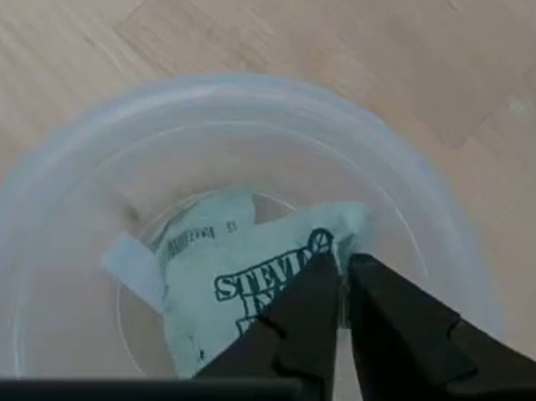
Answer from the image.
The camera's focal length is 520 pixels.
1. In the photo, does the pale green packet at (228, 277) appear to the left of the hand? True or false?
true
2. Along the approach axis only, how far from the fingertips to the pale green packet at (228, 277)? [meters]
0.016
